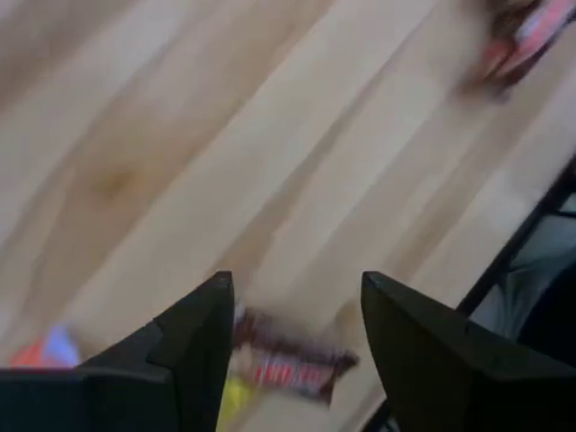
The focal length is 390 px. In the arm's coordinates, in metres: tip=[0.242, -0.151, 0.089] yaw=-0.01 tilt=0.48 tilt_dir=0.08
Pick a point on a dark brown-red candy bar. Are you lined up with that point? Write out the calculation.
Dark brown-red candy bar: at (282, 360)
Where the gripper would land: (195, 206)
Error right in the image: about 0.039 m
Error up in the image: about -0.091 m
Image right, in the arm's axes = (cos(yaw), sin(yaw)) = (cos(-0.01), sin(-0.01)) = (1.000, -0.010)
Image up, in the arm's axes = (-sin(yaw), cos(yaw)) = (0.010, 1.000)
Move = error right * image right + error up * image up = 0.039 * (1.000, -0.010) + (-0.091) * (0.010, 1.000) = (0.038, -0.091) m
Target = tip + move = (0.242, -0.151) + (0.038, -0.091) = (0.280, -0.242) m
Distance to move = sqrt(0.038^2 + (-0.091)^2) = 0.099 m
Lined up (within 0.02 m)? 0.099 >= 0.02, so no
